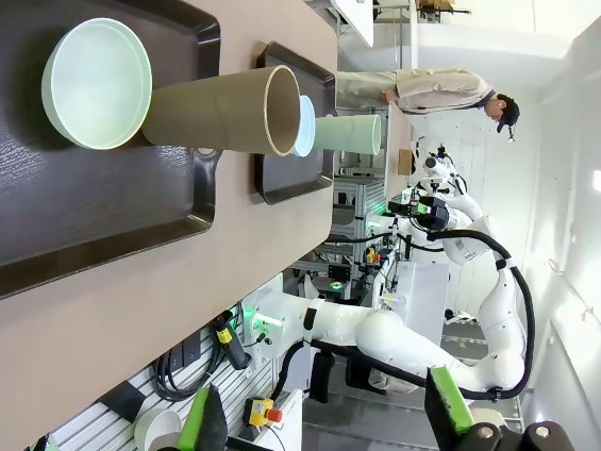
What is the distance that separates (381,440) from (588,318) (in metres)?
2.34

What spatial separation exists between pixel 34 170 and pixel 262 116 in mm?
216

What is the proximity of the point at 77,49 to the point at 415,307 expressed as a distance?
2467 mm

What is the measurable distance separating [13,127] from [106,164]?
0.426 feet

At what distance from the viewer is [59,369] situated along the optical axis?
1.086ft

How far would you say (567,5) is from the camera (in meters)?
3.23

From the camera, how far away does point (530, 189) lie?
14.799ft

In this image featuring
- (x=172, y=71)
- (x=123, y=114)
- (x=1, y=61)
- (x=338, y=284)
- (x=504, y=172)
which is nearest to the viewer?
(x=1, y=61)

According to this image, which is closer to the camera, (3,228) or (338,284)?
(3,228)

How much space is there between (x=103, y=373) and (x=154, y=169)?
25.5cm

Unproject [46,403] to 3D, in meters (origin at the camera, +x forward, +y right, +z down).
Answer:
(0.308, -0.265, 0.180)

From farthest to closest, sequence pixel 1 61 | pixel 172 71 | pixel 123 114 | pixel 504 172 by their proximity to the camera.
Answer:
1. pixel 504 172
2. pixel 172 71
3. pixel 123 114
4. pixel 1 61

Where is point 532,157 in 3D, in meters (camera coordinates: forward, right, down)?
(4.423, 3.054, -0.927)

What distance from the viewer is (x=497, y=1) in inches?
140.84

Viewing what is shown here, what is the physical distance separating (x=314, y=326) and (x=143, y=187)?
635mm

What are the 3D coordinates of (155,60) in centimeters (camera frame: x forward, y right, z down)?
(42.0, -17.6, -20.3)

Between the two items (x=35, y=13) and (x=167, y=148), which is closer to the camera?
(x=35, y=13)

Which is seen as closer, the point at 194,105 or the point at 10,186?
the point at 10,186

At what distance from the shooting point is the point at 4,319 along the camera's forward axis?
266 mm

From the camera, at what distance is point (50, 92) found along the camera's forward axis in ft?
0.82

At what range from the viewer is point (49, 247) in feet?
1.01

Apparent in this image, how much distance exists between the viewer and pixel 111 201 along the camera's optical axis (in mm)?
390

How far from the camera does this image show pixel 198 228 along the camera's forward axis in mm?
516
